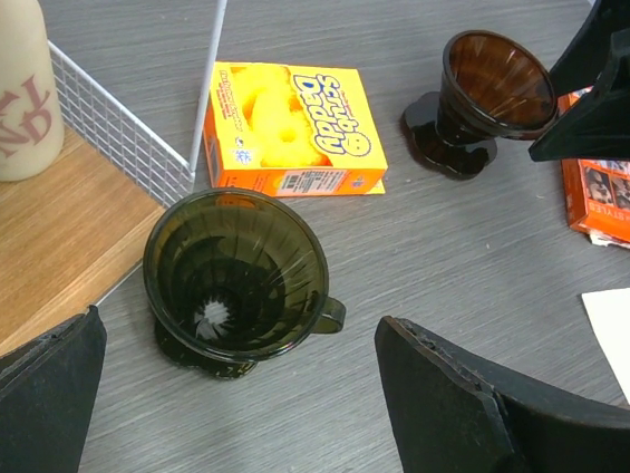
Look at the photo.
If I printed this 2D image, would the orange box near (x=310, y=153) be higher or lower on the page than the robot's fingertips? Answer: higher
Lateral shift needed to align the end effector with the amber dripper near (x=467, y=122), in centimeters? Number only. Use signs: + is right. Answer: +17.9
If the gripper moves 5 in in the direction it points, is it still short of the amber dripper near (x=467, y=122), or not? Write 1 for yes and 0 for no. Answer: 1
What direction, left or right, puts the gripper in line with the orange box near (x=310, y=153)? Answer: right
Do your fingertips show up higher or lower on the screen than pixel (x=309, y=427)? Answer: higher
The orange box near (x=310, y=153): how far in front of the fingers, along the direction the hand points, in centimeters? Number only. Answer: 22.3
